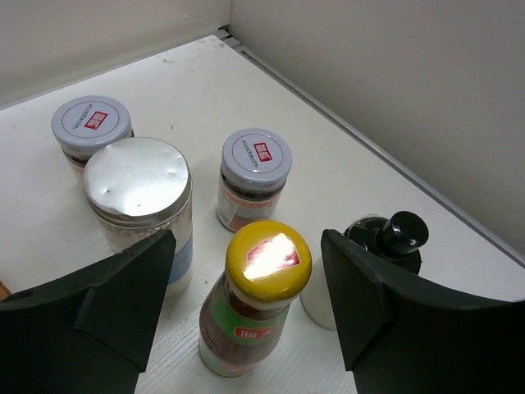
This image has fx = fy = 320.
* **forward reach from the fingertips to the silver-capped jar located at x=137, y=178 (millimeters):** 40
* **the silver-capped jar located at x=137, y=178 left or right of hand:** left
